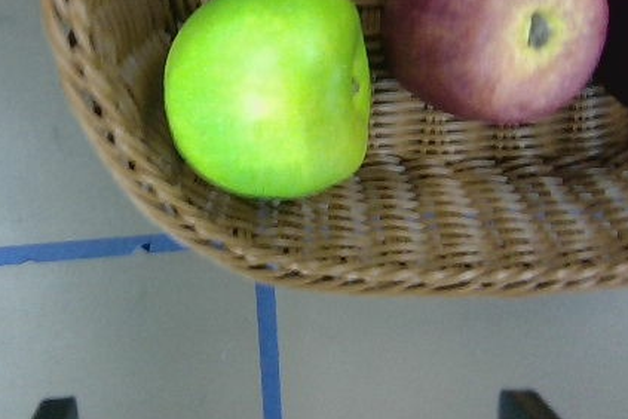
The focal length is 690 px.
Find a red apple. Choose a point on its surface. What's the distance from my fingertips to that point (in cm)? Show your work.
Where the fingertips would meet: at (284, 409), depth ≈ 16.0 cm
Red apple: at (495, 12), depth ≈ 24.1 cm
Forward = object depth - fingertip depth = 24.1 - 16.0 = 8.1 cm
Right of the fingertips ≈ 7.9 cm
Down from the fingertips ≈ -10.9 cm
Total distance = √(forward² + right² + down²) = √(8.1² + 7.9² + (-10.9)²) = 15.7 cm
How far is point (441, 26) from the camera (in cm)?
24.5
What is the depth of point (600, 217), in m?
0.306
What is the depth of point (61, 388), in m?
0.358
